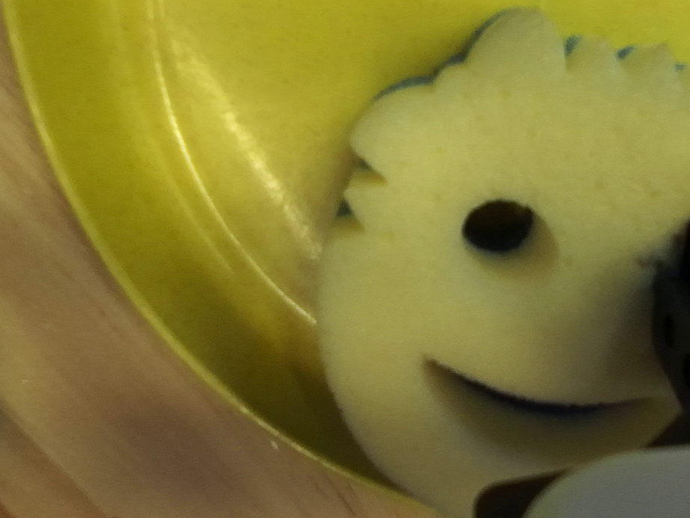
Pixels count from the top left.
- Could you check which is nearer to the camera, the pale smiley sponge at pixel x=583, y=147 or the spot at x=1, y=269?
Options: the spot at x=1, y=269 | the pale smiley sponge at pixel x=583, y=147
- the pale smiley sponge at pixel x=583, y=147
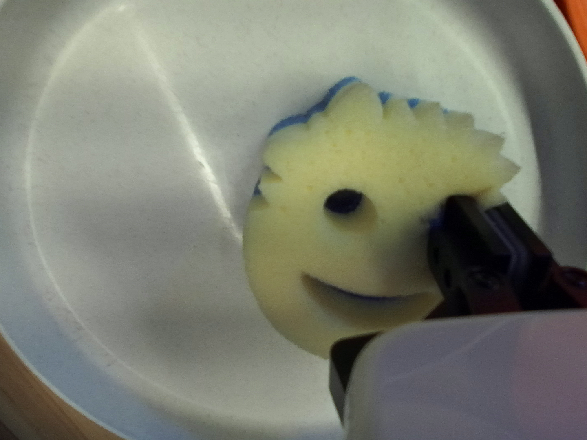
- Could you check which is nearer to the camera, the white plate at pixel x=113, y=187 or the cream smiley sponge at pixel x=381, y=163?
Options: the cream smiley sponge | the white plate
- the cream smiley sponge
